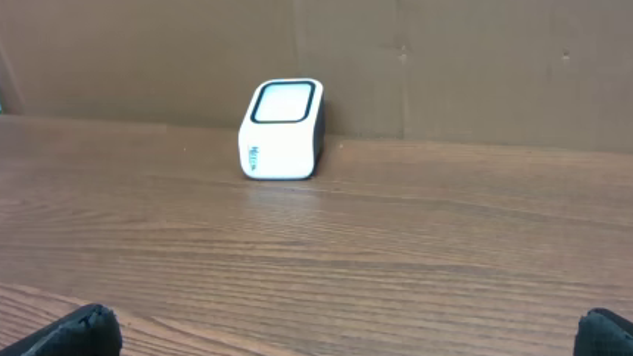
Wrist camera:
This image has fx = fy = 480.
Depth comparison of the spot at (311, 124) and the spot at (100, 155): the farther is the spot at (100, 155).
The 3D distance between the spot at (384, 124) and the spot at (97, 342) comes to 59.2 cm.
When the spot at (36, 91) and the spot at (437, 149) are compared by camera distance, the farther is the spot at (36, 91).
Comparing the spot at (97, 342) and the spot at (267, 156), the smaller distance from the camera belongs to the spot at (97, 342).
